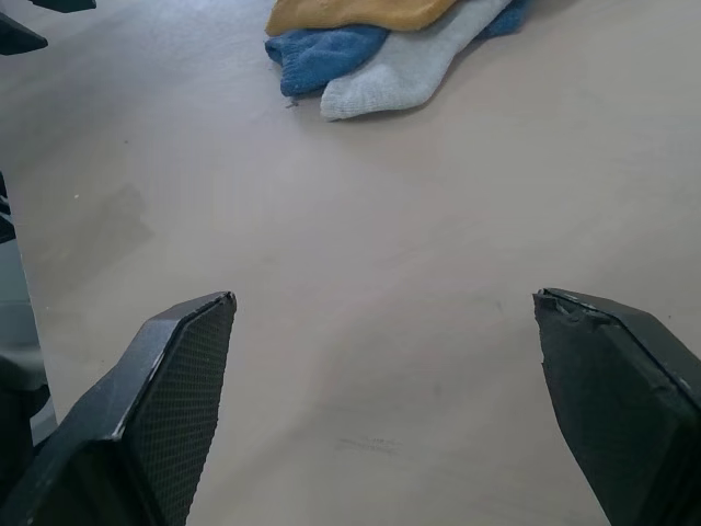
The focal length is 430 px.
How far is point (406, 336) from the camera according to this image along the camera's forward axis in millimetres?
155

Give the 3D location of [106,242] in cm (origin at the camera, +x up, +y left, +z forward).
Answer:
(1.1, 13.1, 23.7)

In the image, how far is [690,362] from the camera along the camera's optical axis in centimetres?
6.3

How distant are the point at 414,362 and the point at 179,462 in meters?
0.095

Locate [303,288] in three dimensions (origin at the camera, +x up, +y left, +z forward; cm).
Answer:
(-1.1, 1.7, 17.9)

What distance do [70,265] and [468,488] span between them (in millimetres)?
226

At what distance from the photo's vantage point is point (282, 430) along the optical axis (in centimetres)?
14.1

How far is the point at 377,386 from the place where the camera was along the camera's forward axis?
0.480ft

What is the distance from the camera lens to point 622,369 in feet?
0.220

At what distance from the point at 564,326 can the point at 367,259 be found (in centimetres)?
10.2

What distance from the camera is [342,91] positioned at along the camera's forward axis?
242 millimetres

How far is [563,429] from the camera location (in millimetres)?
85

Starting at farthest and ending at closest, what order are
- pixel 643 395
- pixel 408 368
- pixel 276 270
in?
pixel 276 270 → pixel 408 368 → pixel 643 395

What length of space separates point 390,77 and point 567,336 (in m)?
0.194

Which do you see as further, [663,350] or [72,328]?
[72,328]

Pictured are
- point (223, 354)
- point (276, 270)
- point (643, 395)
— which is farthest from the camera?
point (276, 270)

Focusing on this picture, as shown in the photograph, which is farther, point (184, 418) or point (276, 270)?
point (276, 270)

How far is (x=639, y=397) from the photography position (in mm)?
64

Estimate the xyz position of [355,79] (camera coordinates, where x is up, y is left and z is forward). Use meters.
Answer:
(0.104, -0.006, 0.245)

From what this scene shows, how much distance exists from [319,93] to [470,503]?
9.06 inches

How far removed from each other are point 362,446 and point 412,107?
172mm

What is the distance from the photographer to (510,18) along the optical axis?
0.239m

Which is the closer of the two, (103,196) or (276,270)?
(276,270)
